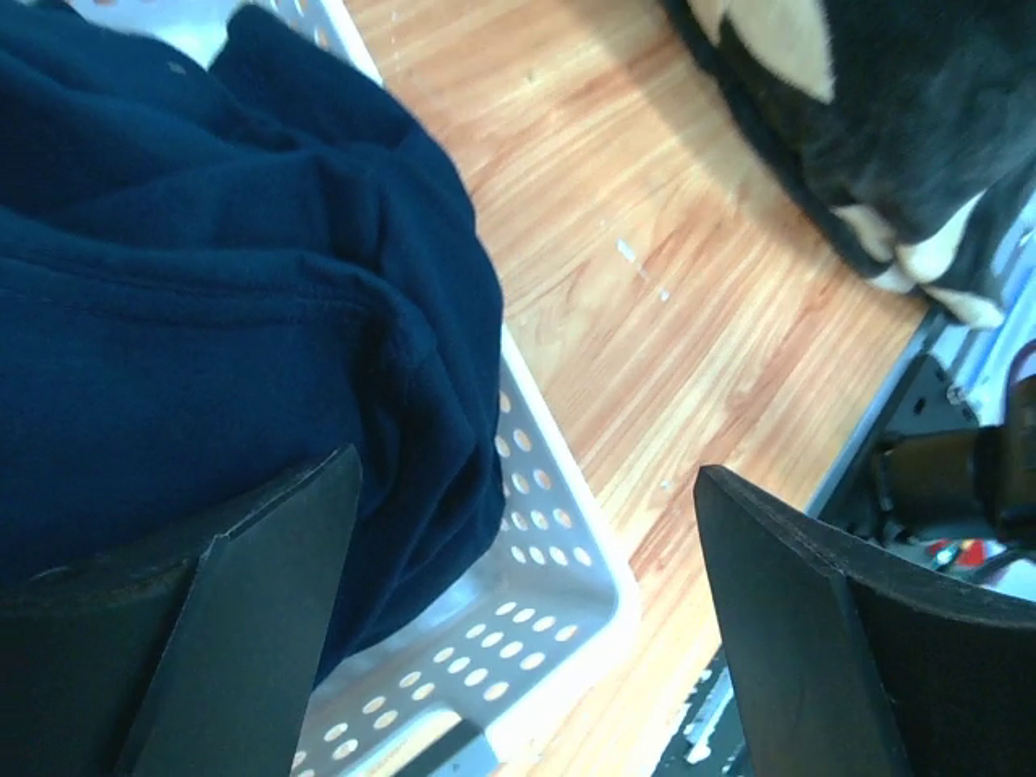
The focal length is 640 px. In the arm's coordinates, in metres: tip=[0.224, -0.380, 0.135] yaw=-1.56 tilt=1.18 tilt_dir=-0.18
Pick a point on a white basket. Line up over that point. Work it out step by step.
White basket: pixel (541, 615)
Spot straight below the gripper: (481, 485)
Gap right in the picture ≈ 0.043 m
Gap up in the picture ≈ -0.037 m
Picture right, in the arm's axes = (cos(yaw), sin(yaw)) = (cos(-1.56), sin(-1.56)) = (0.011, -1.000)
Picture up, in the arm's axes = (-sin(yaw), cos(yaw)) = (1.000, 0.011)
Move = gap right · picture right + gap up · picture up = 0.043 · (0.011, -1.000) + (-0.037) · (1.000, 0.011) = (-0.037, -0.043) m
Target = tip + move = (0.224, -0.380) + (-0.037, -0.043) = (0.187, -0.423) m
Distance to move = √((-0.037)² + (-0.043)²) = 0.057 m
Lined up already (within 0.02 m)? 0.057 ≥ 0.02, so no
